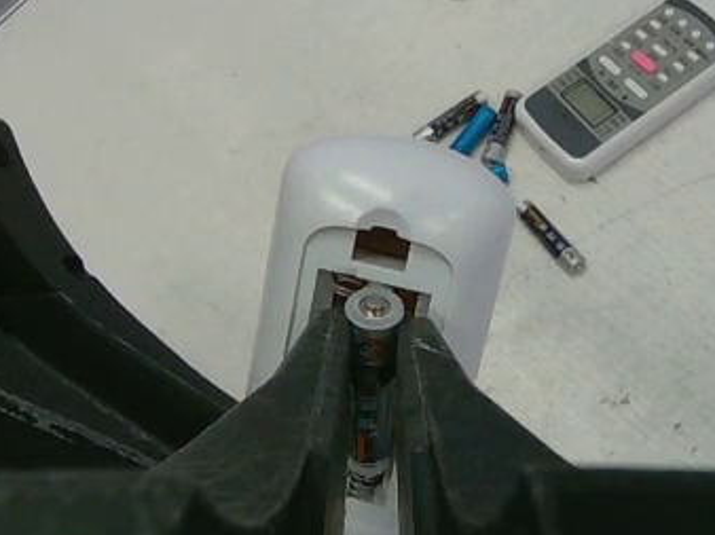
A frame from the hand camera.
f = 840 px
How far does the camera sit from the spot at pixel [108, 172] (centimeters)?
49.0
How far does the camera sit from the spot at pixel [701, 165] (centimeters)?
38.9
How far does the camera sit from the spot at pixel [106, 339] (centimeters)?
18.5
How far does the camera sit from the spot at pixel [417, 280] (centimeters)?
14.9
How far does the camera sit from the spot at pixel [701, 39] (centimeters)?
39.8
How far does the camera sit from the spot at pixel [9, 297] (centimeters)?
18.0
